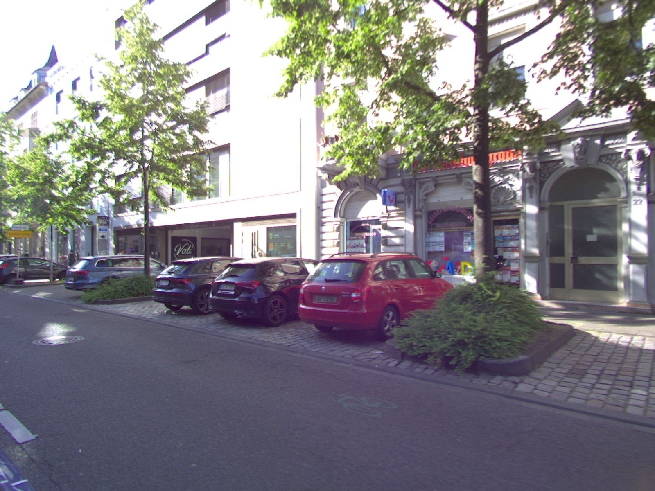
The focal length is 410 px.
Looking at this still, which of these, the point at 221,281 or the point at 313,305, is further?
the point at 221,281

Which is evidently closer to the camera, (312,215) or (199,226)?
(312,215)

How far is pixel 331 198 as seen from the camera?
604 inches

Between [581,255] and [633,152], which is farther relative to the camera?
[581,255]

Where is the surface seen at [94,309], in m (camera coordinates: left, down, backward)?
(6.92, 1.86, -11.83)

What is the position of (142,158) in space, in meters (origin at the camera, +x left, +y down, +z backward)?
(6.49, -2.94, -14.01)

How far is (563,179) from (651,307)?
356cm

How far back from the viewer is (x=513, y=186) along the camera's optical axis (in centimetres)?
1160

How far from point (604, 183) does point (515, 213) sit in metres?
2.13

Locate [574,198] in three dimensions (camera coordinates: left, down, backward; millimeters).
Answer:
(-6339, -1181, -10777)

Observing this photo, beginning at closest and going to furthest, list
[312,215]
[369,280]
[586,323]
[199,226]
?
[369,280], [586,323], [312,215], [199,226]

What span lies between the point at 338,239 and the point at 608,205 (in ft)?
26.7

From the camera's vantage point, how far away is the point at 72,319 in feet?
32.4

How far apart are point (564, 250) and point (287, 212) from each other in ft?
31.8

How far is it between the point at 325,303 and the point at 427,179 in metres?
7.48

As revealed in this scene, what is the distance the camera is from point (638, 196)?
9.64 m

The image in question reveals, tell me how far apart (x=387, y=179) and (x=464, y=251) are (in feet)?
11.2

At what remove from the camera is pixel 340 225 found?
597 inches

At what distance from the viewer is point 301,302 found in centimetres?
736

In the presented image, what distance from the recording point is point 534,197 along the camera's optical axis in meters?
11.0

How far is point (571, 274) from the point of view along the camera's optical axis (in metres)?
10.8

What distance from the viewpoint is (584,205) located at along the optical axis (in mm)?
10643

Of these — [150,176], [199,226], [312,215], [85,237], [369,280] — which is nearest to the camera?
[369,280]
